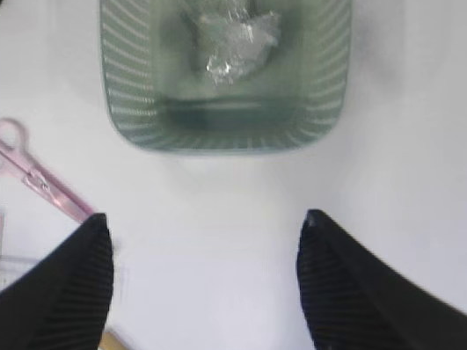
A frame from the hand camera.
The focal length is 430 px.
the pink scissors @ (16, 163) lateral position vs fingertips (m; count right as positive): -0.155
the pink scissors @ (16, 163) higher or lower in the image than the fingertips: higher
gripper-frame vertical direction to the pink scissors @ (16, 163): down
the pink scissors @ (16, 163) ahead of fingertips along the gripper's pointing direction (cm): 23.1
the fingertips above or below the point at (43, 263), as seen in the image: above
